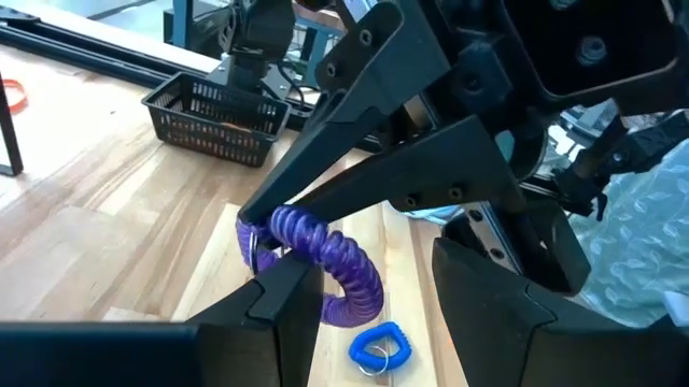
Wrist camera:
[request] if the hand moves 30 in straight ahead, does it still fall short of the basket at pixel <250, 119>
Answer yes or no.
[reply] No
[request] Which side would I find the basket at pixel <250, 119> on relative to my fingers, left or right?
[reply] The basket at pixel <250, 119>? left.
